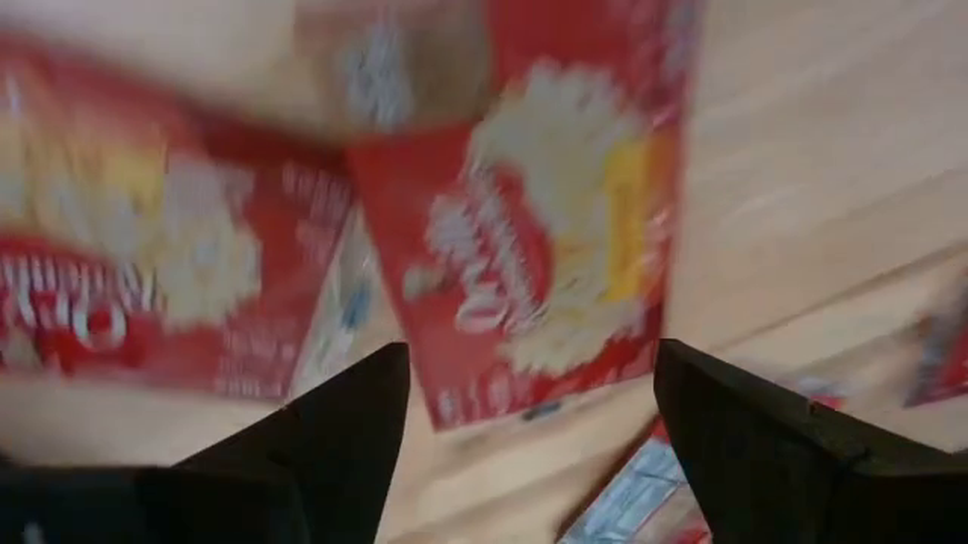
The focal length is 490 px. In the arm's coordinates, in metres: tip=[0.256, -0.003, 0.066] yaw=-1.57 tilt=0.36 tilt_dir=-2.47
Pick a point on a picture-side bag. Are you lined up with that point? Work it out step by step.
Picture-side bag: pixel (546, 259)
Spot straight below the gripper: (480, 235)
Offset right in the picture ≈ 0.022 m
Offset up in the picture ≈ -0.012 m
Picture right, in the arm's axes = (cos(yaw), sin(yaw)) = (cos(-1.57), sin(-1.57)) = (0.001, -1.000)
Picture up, in the arm's axes = (-sin(yaw), cos(yaw)) = (1.000, 0.001)
Move = offset right · picture right + offset up · picture up = 0.022 · (0.001, -1.000) + (-0.012) · (1.000, 0.001) = (-0.012, -0.022) m
Target = tip + move = (0.256, -0.003) + (-0.012, -0.022) = (0.244, -0.025) m
Distance to move = √((-0.012)² + (-0.022)²) = 0.025 m
Lined up (within 0.02 m)? 0.025 ≥ 0.02, so no
